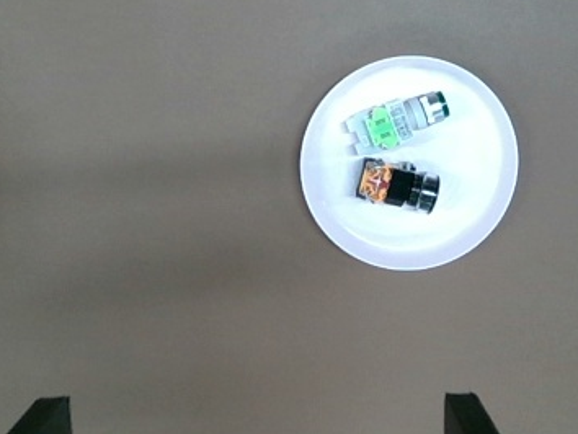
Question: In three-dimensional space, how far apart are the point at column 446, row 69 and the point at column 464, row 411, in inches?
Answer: 16.9 in

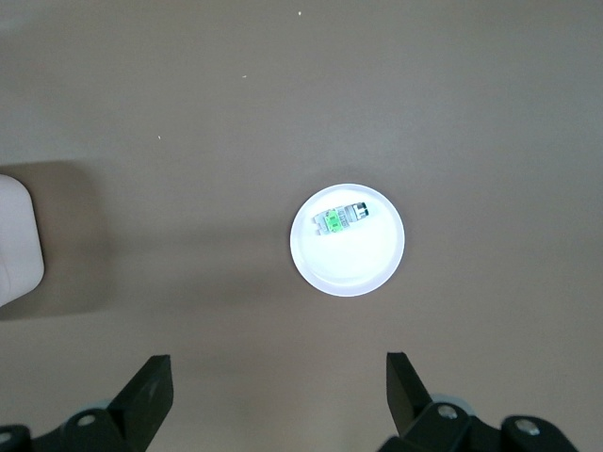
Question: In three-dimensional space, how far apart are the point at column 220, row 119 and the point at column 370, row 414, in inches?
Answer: 22.4 in

